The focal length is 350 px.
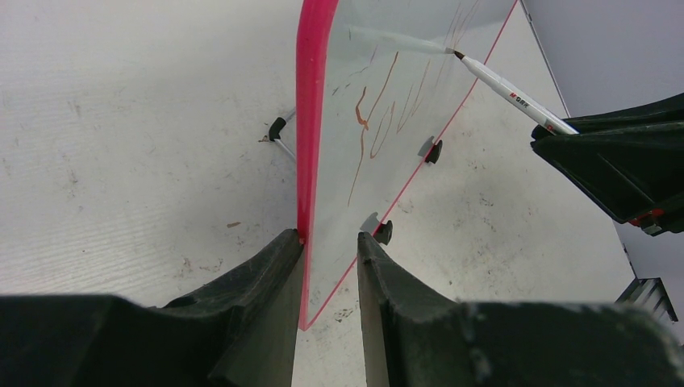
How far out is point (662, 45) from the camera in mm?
624

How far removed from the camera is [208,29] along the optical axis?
347 mm

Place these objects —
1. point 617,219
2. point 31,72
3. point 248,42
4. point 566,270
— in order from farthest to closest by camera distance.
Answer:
point 566,270
point 248,42
point 31,72
point 617,219

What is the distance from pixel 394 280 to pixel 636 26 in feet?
2.776

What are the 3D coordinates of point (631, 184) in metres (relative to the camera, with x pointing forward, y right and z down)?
(0.230, 0.194, -0.009)

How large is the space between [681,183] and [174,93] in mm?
387

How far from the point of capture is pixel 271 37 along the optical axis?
0.383m

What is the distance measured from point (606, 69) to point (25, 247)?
933 mm

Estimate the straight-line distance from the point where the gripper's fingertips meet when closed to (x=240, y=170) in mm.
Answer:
205

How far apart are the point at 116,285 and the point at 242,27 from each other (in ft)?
0.909

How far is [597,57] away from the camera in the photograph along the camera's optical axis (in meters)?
0.703

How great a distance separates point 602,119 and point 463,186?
0.252 metres

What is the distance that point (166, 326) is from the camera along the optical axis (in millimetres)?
43

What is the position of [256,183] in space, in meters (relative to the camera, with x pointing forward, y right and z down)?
(0.335, -0.080, -0.014)

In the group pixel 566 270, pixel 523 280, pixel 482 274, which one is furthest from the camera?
pixel 566 270

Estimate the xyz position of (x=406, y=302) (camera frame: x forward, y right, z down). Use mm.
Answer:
(75, 14, 22)

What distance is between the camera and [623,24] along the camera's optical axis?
2.159 feet

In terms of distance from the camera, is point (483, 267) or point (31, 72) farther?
point (483, 267)

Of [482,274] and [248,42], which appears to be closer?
[248,42]

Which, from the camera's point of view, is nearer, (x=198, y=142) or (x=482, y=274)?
(x=198, y=142)

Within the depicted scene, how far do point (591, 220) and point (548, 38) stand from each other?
41.3 centimetres

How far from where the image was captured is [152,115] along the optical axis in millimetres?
301

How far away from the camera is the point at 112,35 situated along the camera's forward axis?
0.300 m

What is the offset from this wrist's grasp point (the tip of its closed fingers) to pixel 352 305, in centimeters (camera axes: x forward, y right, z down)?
(20.7, 1.7, 9.3)

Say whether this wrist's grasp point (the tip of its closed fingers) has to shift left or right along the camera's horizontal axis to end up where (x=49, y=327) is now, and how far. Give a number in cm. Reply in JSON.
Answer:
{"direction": "left", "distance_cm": 2.2}

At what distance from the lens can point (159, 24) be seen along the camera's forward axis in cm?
32.3

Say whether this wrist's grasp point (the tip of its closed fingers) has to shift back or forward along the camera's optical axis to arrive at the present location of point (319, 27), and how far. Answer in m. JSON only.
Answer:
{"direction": "back", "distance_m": 0.071}
